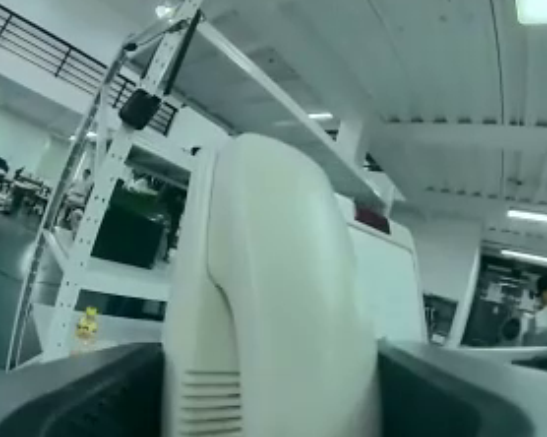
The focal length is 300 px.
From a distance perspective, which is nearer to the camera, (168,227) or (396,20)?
(168,227)

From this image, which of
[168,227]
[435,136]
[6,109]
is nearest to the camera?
[168,227]

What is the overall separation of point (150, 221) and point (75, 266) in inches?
14.15

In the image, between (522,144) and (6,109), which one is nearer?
(522,144)

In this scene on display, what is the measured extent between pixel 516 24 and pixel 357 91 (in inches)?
55.96

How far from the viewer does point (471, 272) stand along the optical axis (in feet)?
15.053

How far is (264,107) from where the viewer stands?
1.265 meters

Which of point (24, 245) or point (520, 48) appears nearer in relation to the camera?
point (520, 48)

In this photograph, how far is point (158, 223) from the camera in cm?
103.9

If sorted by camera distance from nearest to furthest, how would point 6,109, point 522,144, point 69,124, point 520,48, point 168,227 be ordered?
point 168,227 → point 520,48 → point 522,144 → point 6,109 → point 69,124

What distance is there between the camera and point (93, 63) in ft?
17.642

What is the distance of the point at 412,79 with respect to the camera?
2.187 meters

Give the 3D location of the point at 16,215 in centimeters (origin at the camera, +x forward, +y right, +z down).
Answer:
(399.2, -426.6, 2.4)

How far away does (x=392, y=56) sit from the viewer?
78.76 inches

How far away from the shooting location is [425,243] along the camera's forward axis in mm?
5006

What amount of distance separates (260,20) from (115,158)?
1.585 m

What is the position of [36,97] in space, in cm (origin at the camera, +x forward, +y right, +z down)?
(480.9, -491.8, -243.9)

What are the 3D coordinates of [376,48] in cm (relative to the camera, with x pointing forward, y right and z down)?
(198.0, 79.7, -128.4)

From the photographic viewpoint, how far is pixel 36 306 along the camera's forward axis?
1079mm

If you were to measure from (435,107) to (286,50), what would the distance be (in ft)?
4.902

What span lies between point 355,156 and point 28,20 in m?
6.738

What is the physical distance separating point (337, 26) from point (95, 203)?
6.677 ft

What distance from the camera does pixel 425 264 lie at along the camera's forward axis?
4913 mm
